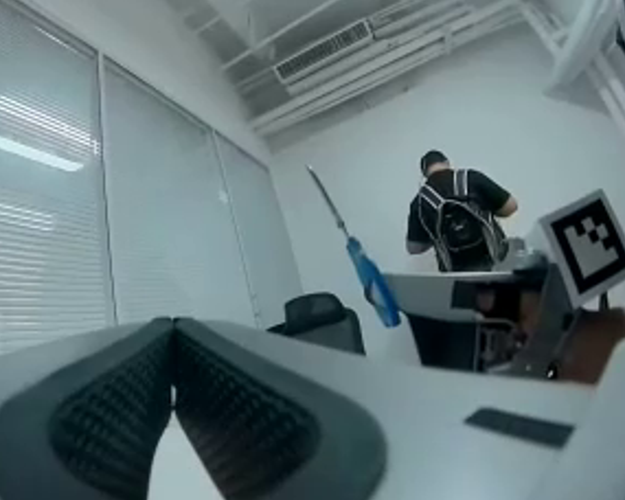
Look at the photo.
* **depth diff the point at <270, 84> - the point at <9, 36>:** 2.47 metres.
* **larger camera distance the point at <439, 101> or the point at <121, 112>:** The point at <439, 101>.
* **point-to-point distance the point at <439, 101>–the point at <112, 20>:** 2.89 metres.
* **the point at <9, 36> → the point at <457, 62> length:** 3.62 metres.
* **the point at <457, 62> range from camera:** 3.05 metres.
